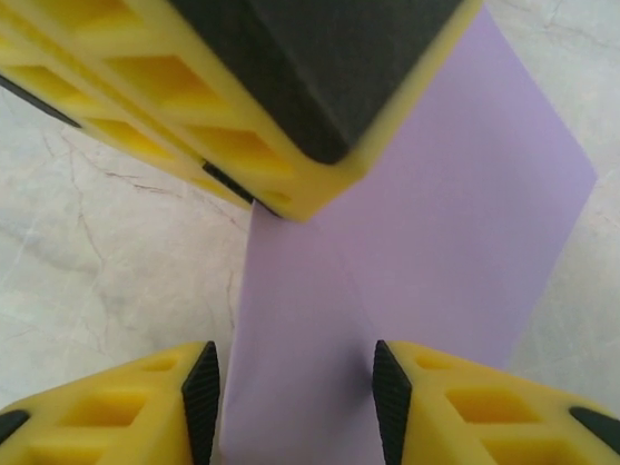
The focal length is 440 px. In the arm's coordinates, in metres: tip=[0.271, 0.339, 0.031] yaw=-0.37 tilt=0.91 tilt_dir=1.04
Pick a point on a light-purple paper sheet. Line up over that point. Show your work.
Light-purple paper sheet: pixel (434, 254)
Spot straight below the gripper: (290, 366)
Offset right in the image: about 0.042 m
Offset up in the image: about 0.030 m
Image right, in the arm's axes = (cos(yaw), sin(yaw)) = (cos(-0.37), sin(-0.37)) = (0.932, -0.362)
Image up, in the arm's axes = (-sin(yaw), cos(yaw)) = (0.362, 0.932)
Move = offset right * image right + offset up * image up = 0.042 * (0.932, -0.362) + 0.030 * (0.362, 0.932) = (0.050, 0.013) m
Target = tip + move = (0.271, 0.339) + (0.050, 0.013) = (0.321, 0.352) m
Distance to move = sqrt(0.050^2 + 0.013^2) = 0.052 m
Lined up already (within 0.02 m)? 0.052 >= 0.02, so no
